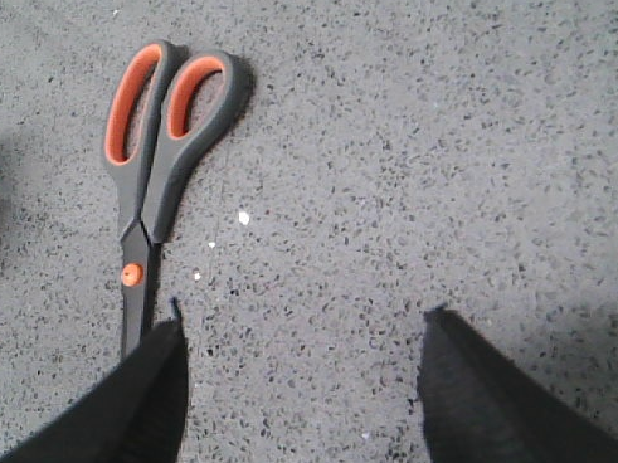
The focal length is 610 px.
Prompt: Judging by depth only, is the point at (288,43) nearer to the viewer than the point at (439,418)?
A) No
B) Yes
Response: A

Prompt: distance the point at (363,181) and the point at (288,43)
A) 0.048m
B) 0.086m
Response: B

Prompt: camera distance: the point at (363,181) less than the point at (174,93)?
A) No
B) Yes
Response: B

